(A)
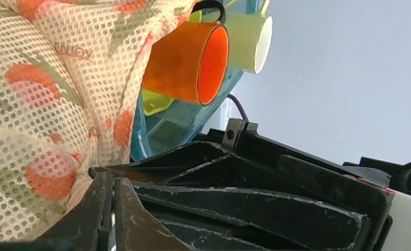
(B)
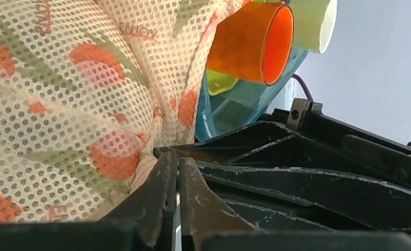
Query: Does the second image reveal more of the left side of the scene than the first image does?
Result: yes
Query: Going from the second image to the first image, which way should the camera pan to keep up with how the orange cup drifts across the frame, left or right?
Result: left
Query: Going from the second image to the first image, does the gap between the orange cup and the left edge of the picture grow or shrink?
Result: shrink
